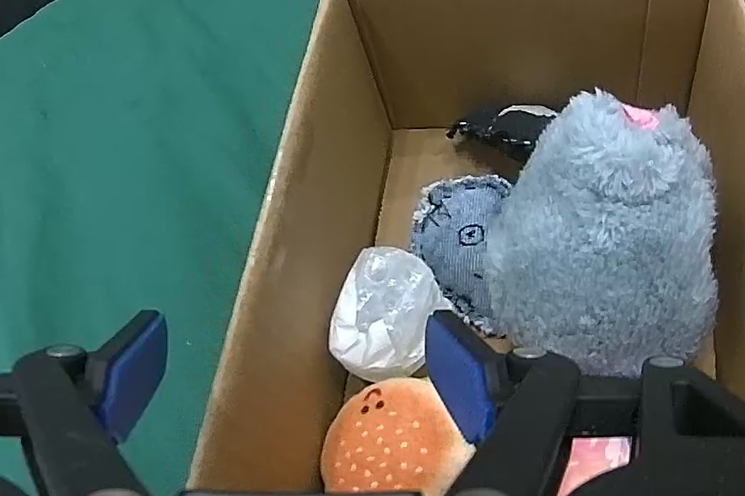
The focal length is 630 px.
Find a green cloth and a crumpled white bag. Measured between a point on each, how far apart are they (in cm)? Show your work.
Green cloth: pixel (11, 159), depth: about 41.5 cm
Crumpled white bag: pixel (382, 311), depth: about 18.5 cm
Gap across the image: about 23.4 cm
Depth gap = 41.5 - 18.5 = 23.0 cm
Total distance = sqrt(gap across the image^2 + depth gap^2) = sqrt(23.4^2 + 23.0^2) = 32.8 cm
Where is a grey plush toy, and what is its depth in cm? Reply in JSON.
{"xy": [610, 235], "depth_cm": 14.8}
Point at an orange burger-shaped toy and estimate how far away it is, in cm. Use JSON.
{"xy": [391, 442], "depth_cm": 16.6}
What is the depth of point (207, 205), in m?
0.319
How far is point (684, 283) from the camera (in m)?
0.141
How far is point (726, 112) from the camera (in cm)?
17.3
